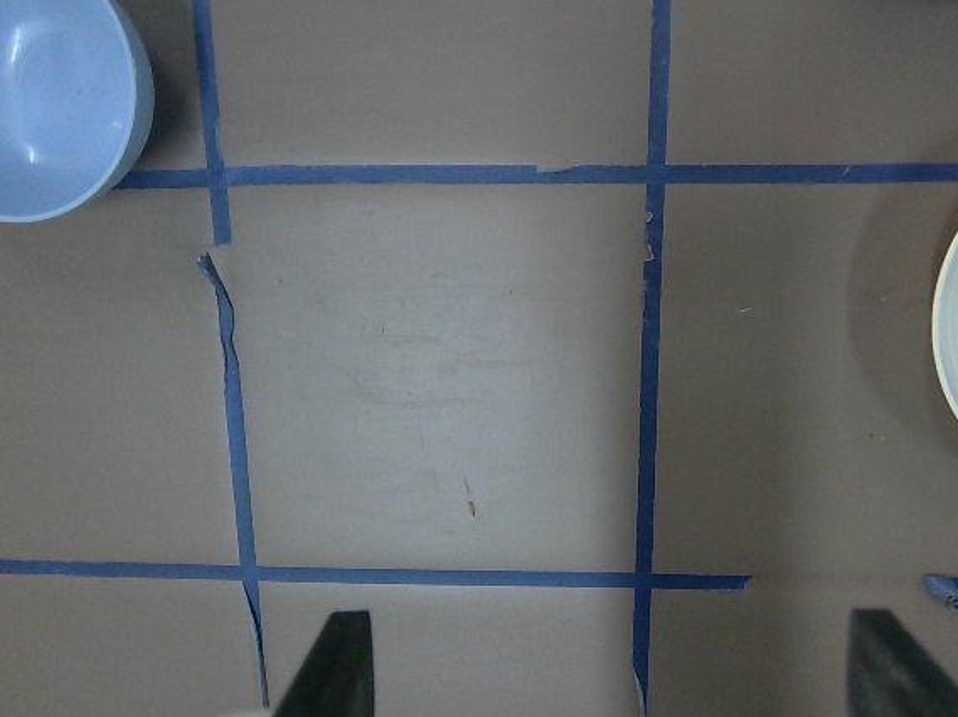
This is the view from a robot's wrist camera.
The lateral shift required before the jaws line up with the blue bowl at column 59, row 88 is 27 centimeters left.
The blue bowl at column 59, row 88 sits 41 centimeters from the camera.
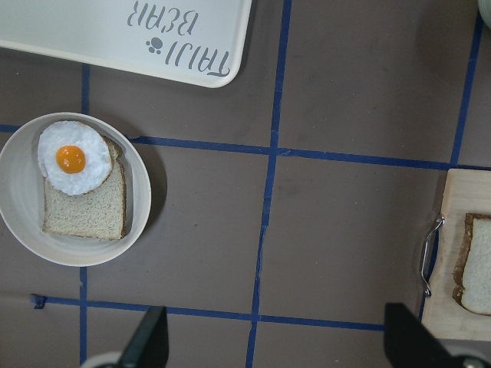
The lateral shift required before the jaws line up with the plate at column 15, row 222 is 32 centimeters left.
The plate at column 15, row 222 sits 46 centimeters from the camera.
